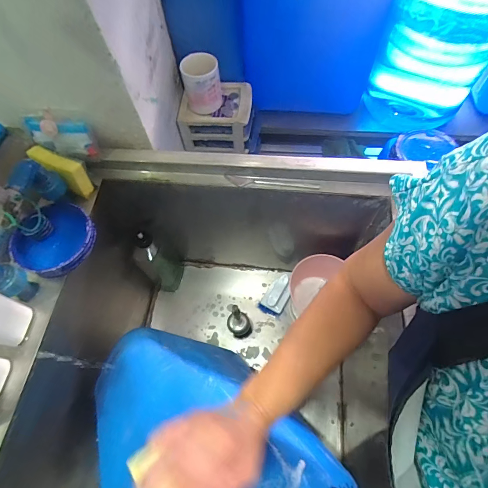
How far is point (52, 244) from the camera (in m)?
0.481
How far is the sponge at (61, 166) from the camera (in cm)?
53.1
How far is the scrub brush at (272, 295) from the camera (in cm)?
80.7
